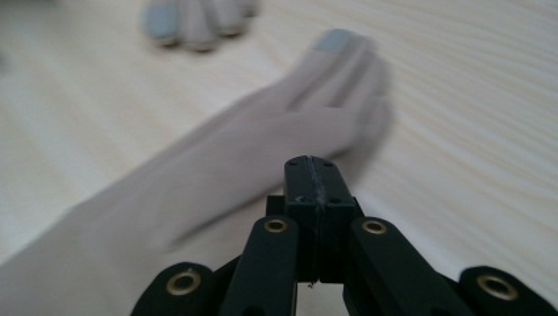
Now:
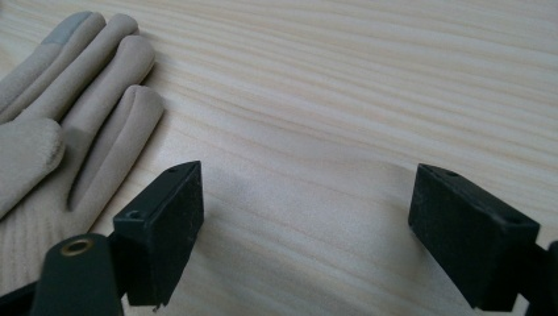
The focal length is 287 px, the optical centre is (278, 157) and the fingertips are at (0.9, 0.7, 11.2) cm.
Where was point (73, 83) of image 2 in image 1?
[342, 84]
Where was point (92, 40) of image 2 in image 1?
[351, 53]
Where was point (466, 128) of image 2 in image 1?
out of view
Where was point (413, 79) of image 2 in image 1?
out of view
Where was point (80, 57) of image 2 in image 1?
[347, 66]
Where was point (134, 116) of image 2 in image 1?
[382, 119]
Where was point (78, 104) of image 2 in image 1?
[347, 101]
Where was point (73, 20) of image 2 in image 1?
[336, 35]
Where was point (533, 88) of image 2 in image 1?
out of view
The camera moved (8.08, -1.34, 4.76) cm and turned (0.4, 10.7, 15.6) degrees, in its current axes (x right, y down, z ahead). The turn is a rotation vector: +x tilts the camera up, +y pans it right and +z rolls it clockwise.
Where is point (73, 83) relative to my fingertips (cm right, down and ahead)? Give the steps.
In image 1: (342, 84)
Lens distortion: small
Corrected for the turn = (342, 84) rotated by (-0.4, -10.7, -15.6) degrees = (267, 80)
Disparity in x = 267 - 73 = 194 px
Pixels from centre = 267 - 278 = -11 px
Depth = (focal length * move right - pixels from centre * move ahead) / disparity = (287 * 8.08 - (-11) * 4.76) / 194 = (2318.96 - (-52.36)) / 194 = 2371.32 / 194 = 12.2 cm
Right of the camera = (x - centre x) * depth / focal length = (73 - 278) * 12.2 / 287 = -8.7 cm
Down from the camera = (y - centre y) * depth / focal length = (83 - 157) * 12.2 / 287 = -3.1 cm
Offset = (right, down, depth) - fingertips = (-8.7, -3.1, 12.2) - (0.9, 0.7, 11.2) = (-9.6, -3.8, 1.0) cm
Between the fingers? no
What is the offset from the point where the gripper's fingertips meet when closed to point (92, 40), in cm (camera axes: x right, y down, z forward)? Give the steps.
In image 1: (351, 53)
Lens distortion: small
Corrected for the turn = (351, 53) rotated by (-0.4, -10.7, -15.6) degrees = (267, 49)
Disparity in x = 267 - 92 = 175 px
Pixels from centre = 267 - 278 = -11 px
Depth = (focal length * move right - pixels from centre * move ahead) / disparity = (287 * 8.08 - (-11) * 4.76) / 175 = (2318.96 - (-52.36)) / 175 = 2371.32 / 175 = 13.6 cm
Right of the camera = (x - centre x) * depth / focal length = (92 - 278) * 13.6 / 287 = -8.8 cm
Down from the camera = (y - centre y) * depth / focal length = (40 - 157) * 13.6 / 287 = -5.5 cm
Offset = (right, down, depth) - fingertips = (-8.8, -5.5, 13.6) - (0.9, 0.7, 11.2) = (-9.7, -6.2, 2.4) cm
Between the fingers? no
